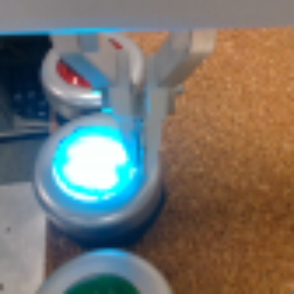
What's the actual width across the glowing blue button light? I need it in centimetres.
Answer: I'd say 3.7 centimetres.
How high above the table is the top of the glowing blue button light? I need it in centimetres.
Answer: It reaches 4.9 centimetres.
